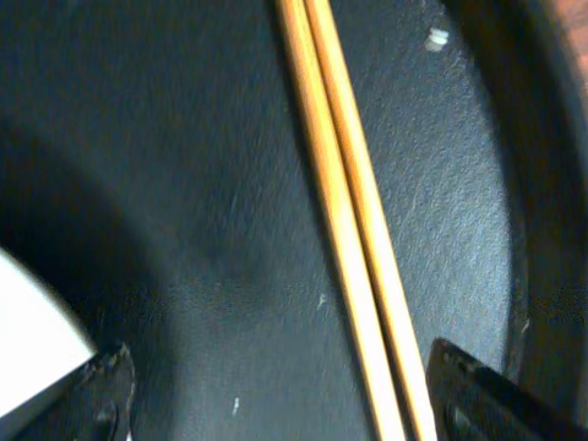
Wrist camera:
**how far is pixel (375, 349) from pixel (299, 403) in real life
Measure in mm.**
Straight line: 32 mm.

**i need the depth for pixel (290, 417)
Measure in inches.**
Roughly 5.4 in.

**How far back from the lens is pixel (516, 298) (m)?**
It's roughly 0.146 m from the lens.

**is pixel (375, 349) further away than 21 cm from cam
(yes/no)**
no

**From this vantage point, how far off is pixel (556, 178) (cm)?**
Roughly 13.2 cm from the viewpoint.

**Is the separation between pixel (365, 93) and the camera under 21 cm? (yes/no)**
yes

